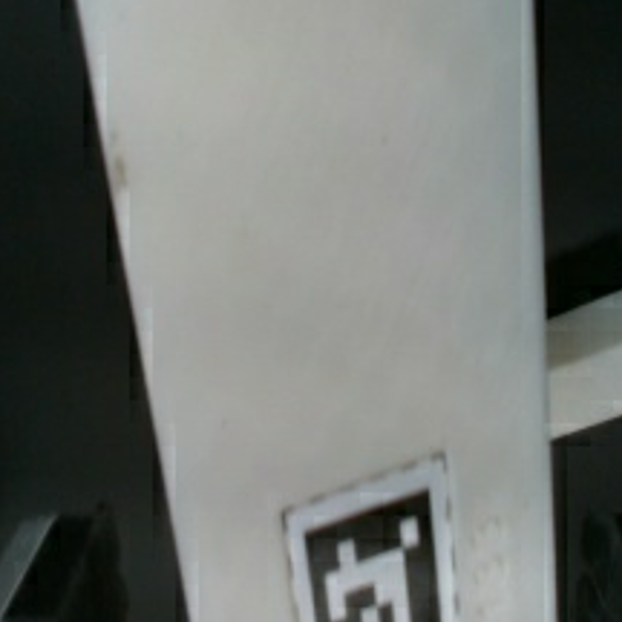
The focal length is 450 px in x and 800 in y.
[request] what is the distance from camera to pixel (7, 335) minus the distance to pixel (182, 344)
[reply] Just about 197 millimeters.
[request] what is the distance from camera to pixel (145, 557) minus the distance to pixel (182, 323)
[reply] Just about 219 millimeters.
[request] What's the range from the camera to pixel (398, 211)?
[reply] It's roughly 64 millimeters from the lens.
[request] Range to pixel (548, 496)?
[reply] 72 millimeters.
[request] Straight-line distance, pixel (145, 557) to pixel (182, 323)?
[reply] Just about 249 millimeters.
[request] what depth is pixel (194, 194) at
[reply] The depth is 64 millimeters.
